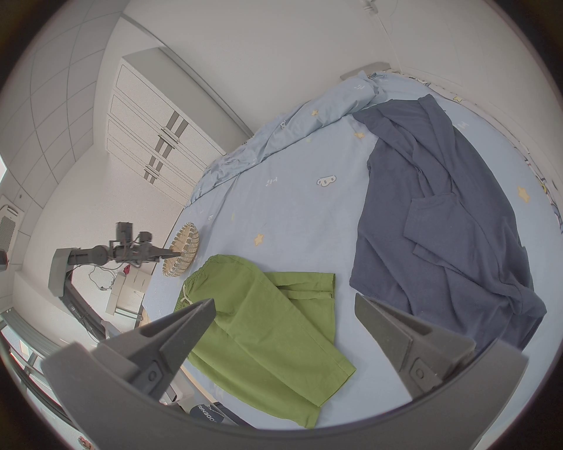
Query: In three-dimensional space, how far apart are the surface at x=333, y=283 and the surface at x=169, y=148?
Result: 77 inches
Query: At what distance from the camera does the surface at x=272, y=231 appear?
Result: 16 inches
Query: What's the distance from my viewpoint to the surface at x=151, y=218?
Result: 100 inches
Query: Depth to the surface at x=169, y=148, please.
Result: 53 inches
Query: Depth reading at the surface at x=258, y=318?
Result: 11 inches
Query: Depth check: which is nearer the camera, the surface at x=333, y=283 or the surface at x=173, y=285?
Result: The surface at x=333, y=283
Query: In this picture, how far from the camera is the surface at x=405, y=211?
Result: 8 inches
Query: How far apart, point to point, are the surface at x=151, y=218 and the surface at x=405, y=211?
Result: 146 inches
